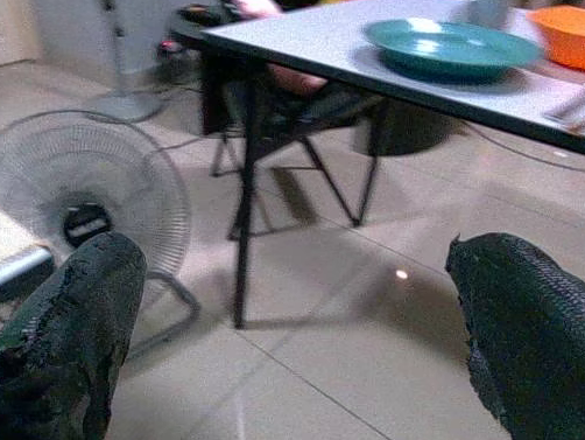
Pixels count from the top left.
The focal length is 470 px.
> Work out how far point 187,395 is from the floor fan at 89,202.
43.0 centimeters
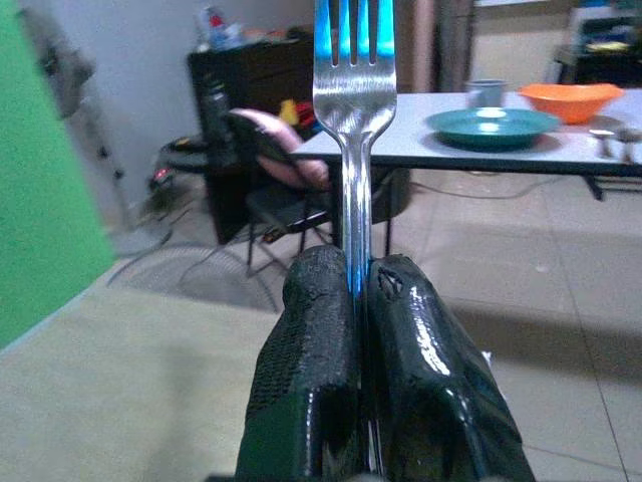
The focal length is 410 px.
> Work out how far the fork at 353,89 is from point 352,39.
1.8 centimeters
